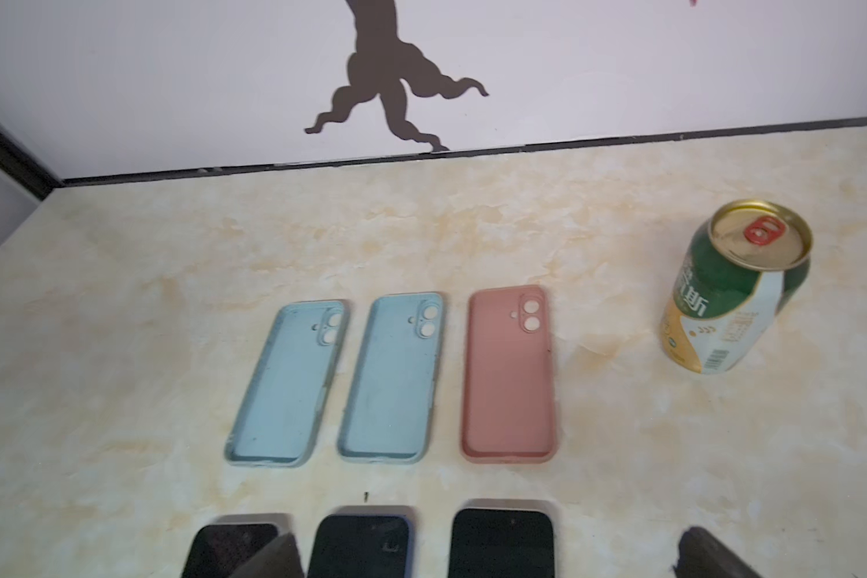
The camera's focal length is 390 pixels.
(1) How wide is the pink case from the gripper's point of view? Tell me briefly.
Solution: About 75 mm.
(2) Depth to the pink case, please. Answer in a sentence.
Solution: I'd estimate 326 mm.
(3) Please tell me how long the pink case is. Tell me briefly.
Solution: About 153 mm.
